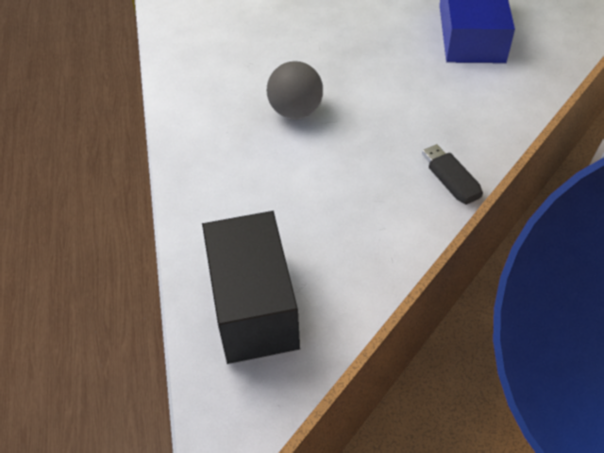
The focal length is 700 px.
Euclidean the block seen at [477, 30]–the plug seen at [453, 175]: 13 cm.
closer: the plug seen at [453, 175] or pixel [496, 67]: The plug seen at [453, 175].
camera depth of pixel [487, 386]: 36 cm.
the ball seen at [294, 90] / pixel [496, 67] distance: 17 cm.
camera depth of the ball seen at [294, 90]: 47 cm.
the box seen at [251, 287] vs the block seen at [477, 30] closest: The box.
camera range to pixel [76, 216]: 150 cm.
